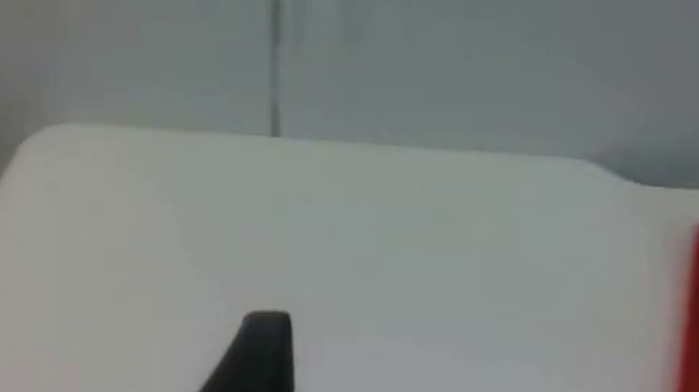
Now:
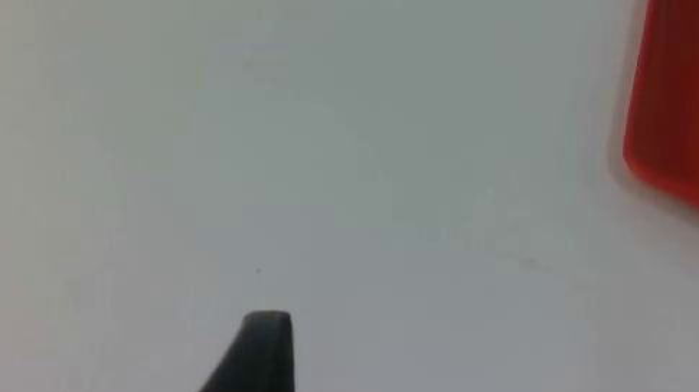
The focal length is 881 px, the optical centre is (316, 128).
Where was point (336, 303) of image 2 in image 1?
out of view
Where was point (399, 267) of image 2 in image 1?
out of view
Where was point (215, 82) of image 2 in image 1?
out of view
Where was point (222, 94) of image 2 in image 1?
out of view
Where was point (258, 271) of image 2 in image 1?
out of view
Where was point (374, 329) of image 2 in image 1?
out of view
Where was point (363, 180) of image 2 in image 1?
out of view
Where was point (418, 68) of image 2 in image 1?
out of view
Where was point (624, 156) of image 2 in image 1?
out of view
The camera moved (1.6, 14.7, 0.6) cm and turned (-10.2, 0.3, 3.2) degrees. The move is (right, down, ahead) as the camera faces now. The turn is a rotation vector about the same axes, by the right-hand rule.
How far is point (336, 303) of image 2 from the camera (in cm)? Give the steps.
Match in image 1: out of view, so can't triangulate
Depth by eye ≈ 43.5 cm
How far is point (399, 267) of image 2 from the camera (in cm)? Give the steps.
Match in image 1: out of view, so can't triangulate
Depth by eye ≈ 44.8 cm
